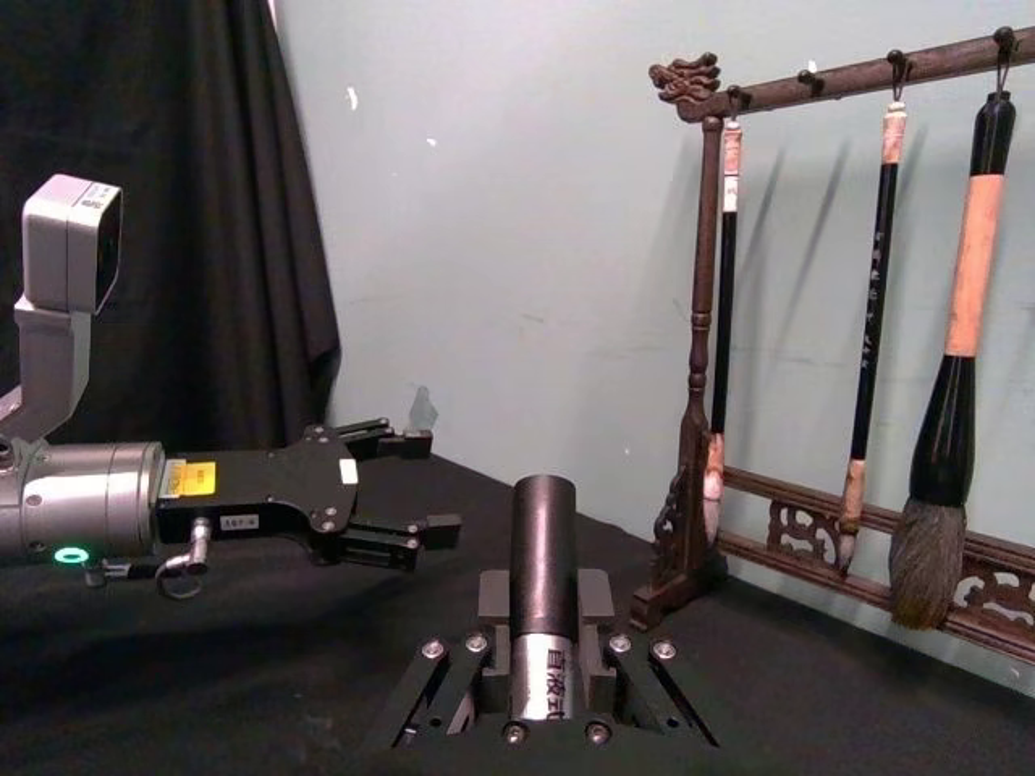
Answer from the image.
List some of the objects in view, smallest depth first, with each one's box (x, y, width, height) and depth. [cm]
- calligraphy brush: [836, 50, 71, 524]; 30.3 cm
- calligraphy brush: [889, 73, 127, 556]; 30.5 cm
- black curtain: [0, 0, 340, 451]; 89.3 cm

